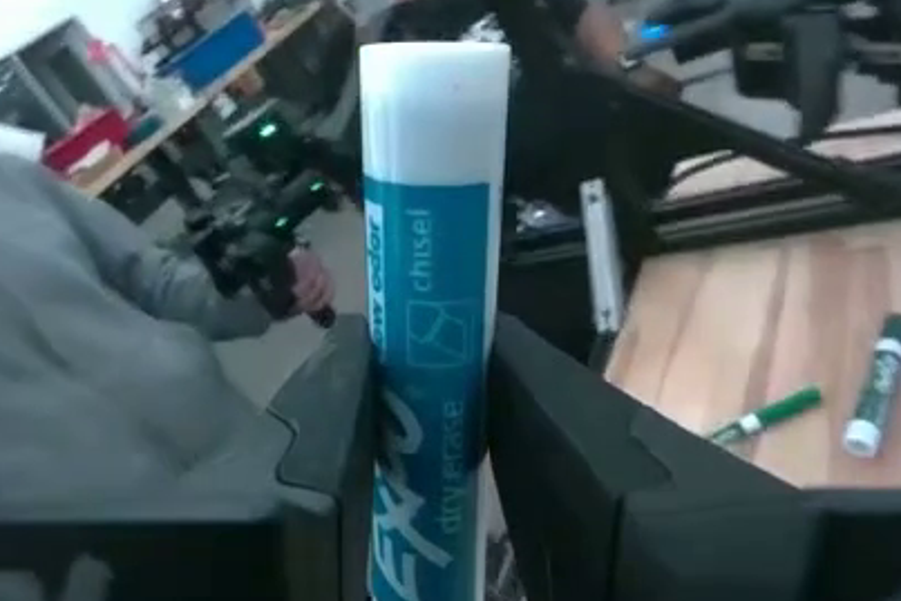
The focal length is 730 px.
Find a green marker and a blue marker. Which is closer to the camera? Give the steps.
Green marker: pixel (805, 401), depth: about 51.6 cm
Blue marker: pixel (432, 81), depth: about 8.2 cm
Depths: 8.2 < 51.6
Closer: blue marker
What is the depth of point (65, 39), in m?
4.324
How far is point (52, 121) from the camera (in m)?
4.213
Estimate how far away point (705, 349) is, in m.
0.618
